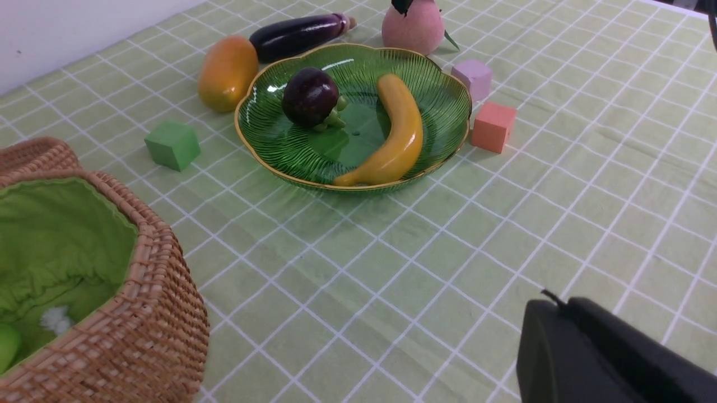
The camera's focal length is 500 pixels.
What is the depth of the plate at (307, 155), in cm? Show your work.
Real span ≈ 24.1 cm
Opposite edges: (237, 107), (469, 130)
Span in the image = sqrt((469 - 237)^2 + (130 - 107)^2) = 233 px
Depth = focal length * real span / span in the image = 500 * 24.1 / 233 = 51.7 cm
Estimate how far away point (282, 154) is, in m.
0.532
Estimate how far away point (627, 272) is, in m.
0.444
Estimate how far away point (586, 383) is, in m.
0.085
